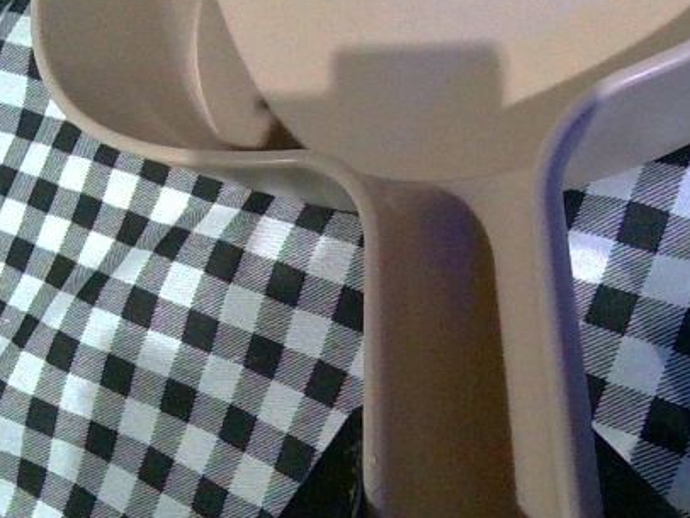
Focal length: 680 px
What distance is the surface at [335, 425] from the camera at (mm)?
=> 169 millimetres
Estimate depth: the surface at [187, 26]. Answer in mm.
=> 229 millimetres
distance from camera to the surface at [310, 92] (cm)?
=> 20.3 centimetres
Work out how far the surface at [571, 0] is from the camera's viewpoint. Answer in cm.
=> 17.4 centimetres
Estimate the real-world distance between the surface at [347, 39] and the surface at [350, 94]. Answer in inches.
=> 0.7 inches
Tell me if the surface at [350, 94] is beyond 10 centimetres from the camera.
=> Yep
